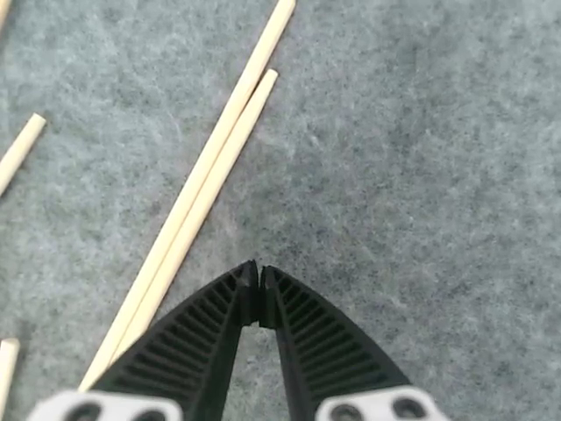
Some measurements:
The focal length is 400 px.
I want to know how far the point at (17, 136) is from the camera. 14.3 cm or so.
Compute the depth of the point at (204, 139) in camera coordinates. I'd estimate 13.8 cm.
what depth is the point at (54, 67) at Roughly 14.3 cm from the viewpoint.
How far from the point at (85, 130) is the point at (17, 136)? ~2.5 cm
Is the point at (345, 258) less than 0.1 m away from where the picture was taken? nope
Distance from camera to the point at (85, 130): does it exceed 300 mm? nope
